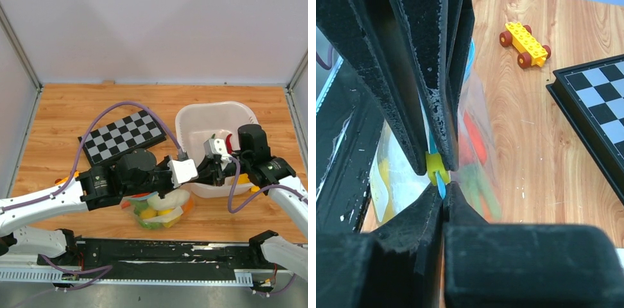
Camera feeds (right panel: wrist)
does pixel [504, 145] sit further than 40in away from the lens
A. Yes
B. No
B
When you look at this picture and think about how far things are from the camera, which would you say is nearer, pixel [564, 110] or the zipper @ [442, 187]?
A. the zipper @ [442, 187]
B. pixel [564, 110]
A
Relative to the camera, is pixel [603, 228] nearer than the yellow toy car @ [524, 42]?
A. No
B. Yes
B
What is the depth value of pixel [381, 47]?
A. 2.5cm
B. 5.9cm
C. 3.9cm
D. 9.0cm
D
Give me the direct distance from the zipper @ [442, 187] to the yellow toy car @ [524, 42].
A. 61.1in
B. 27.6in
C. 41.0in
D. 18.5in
D
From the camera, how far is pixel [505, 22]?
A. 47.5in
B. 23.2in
B
